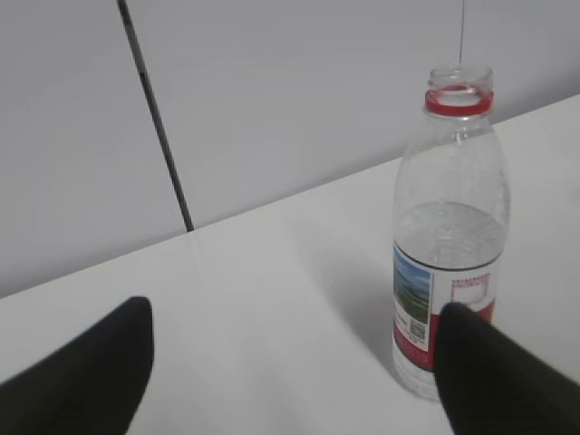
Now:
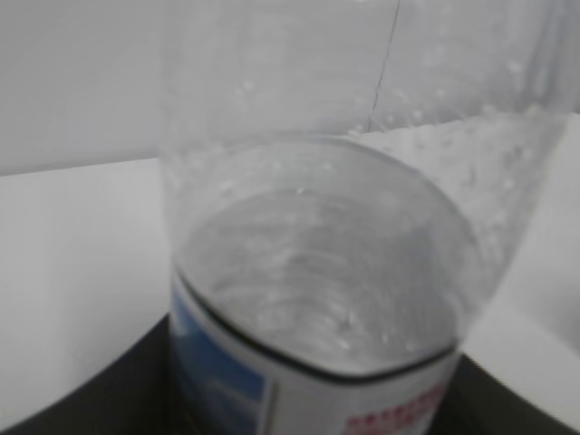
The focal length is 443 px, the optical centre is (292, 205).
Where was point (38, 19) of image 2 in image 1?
[237, 137]
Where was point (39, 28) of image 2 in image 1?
[238, 141]
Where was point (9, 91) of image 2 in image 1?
[229, 177]
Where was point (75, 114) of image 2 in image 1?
[262, 179]
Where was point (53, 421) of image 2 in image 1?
on the gripper
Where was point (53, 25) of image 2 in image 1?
[244, 137]
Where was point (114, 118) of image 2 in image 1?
[282, 175]
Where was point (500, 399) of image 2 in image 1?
on the gripper
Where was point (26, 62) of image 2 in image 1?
[235, 159]
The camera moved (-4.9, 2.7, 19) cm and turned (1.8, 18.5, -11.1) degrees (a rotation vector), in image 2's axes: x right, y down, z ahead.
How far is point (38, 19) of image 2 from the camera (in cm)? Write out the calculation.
In image 1: (237, 137)
Lens distortion: small
Without the rotation = (237, 137) rotated by (-1.8, -18.5, 11.1) degrees = (96, 121)
Shift in y = 121 - 19 = 102 px
Pixels from centre = 121 - 205 = -84 px
Depth = (focal length * move down - pixels from centre * move ahead) / shift = (443 * 2.7 - (-84) * 19) / 102 = (1196.1 - (-1596)) / 102 = 2792.1 / 102 = 27.4 cm
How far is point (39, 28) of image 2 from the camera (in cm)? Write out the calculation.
In image 1: (238, 141)
Lens distortion: small
Without the rotation = (238, 141) rotated by (-1.8, -18.5, 11.1) degrees = (97, 125)
Shift in y = 125 - 28 = 97 px
Pixels from centre = 125 - 205 = -80 px
Depth = (focal length * move down - pixels from centre * move ahead) / shift = (443 * 2.7 - (-80) * 19) / 97 = (1196.1 - (-1520)) / 97 = 2716.1 / 97 = 28.0 cm
